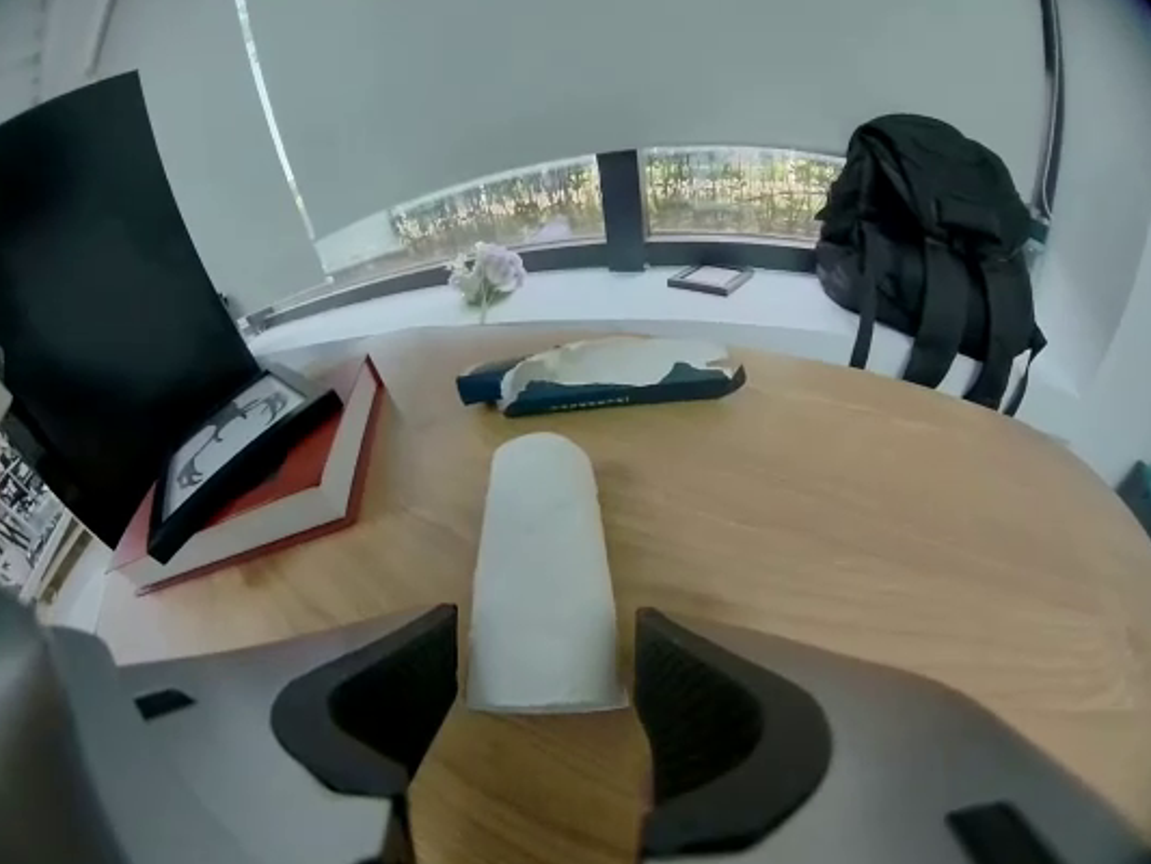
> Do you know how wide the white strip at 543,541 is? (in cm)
Just about 4.2cm.
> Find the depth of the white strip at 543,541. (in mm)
97mm, roughly.
